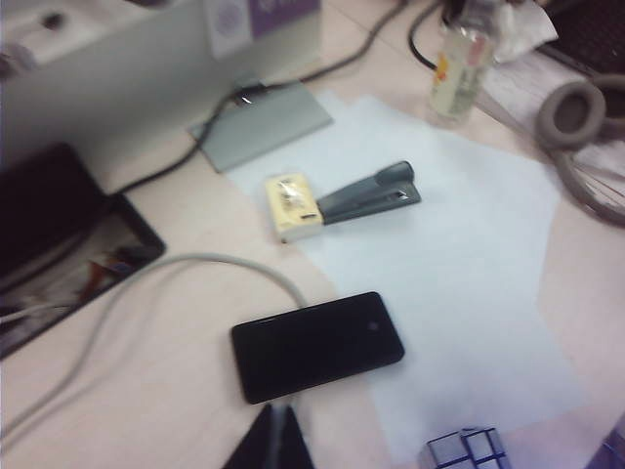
Prompt: Looking at this frame, how far are the fingertips from the black phone @ (307, 347)? I need it in cm.
Response: The black phone @ (307, 347) sits 36.4 cm from the gripper's fingertips.

